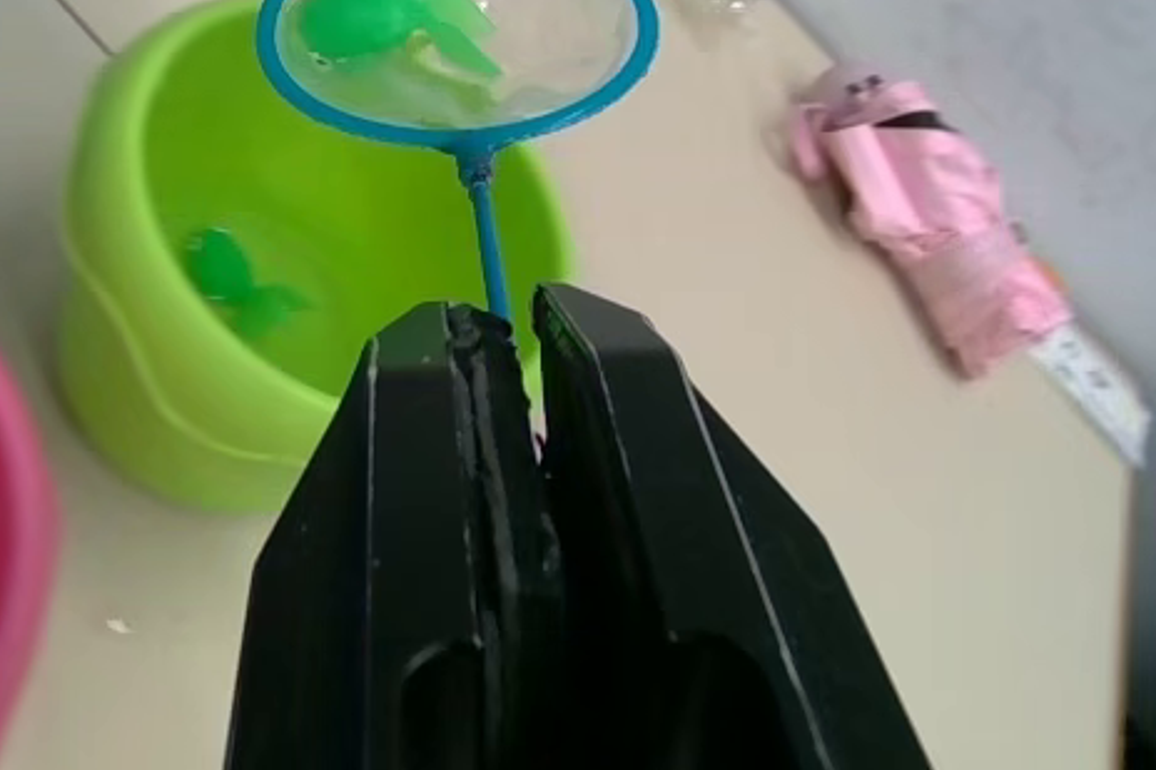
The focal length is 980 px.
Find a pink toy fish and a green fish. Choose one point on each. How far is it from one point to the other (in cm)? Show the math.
Pink toy fish: pixel (925, 190), depth ≈ 51.9 cm
Green fish: pixel (360, 16), depth ≈ 18.4 cm
Gap in the image plane ≈ 27.4 cm
Depth gap = 51.9 − 18.4 = 33.5 cm
Distance = √(gap in the image plane² + depth gap²) = √(27.4² + 33.5²) = 43.3 cm
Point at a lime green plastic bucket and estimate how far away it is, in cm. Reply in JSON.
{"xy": [205, 414], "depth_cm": 18.7}
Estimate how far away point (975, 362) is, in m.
0.504
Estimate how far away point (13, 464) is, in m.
0.157
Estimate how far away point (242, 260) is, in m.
0.264
